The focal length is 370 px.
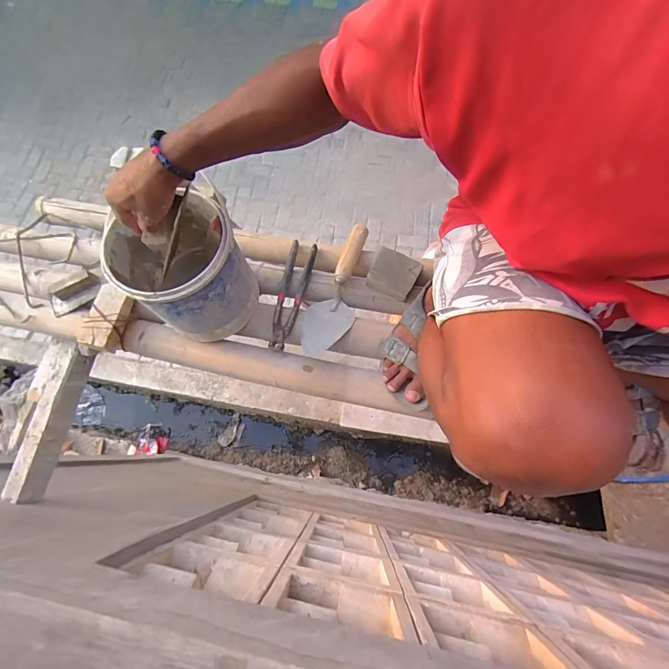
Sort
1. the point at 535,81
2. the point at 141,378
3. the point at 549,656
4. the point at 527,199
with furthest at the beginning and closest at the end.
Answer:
1. the point at 141,378
2. the point at 549,656
3. the point at 527,199
4. the point at 535,81

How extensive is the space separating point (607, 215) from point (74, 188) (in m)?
2.805

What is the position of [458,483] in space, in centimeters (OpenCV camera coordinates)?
(69.3, 83.2, 204.9)

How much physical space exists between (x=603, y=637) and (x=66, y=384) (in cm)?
99.8

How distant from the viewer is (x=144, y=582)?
0.412m

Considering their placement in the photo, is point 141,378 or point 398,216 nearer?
point 141,378

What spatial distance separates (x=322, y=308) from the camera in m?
0.660

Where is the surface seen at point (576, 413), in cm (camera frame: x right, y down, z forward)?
(15.2, 5.0, 23.1)

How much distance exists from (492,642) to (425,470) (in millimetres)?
1650

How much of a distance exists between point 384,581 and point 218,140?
29.85 inches

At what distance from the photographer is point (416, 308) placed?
59.2 centimetres

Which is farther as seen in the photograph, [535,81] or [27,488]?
[27,488]

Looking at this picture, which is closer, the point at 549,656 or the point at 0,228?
the point at 549,656

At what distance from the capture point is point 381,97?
317 mm

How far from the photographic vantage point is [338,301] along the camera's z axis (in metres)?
0.667

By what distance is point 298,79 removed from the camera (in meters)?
0.368

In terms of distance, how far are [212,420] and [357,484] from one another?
0.931 metres

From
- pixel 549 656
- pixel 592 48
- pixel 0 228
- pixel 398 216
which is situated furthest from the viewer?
pixel 398 216

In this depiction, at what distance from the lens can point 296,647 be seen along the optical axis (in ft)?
1.133

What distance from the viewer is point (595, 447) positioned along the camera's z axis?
0.740 ft

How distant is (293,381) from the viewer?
2.091 feet

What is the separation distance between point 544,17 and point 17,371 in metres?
2.941

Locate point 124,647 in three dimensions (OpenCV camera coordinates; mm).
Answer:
(-179, 268, 314)
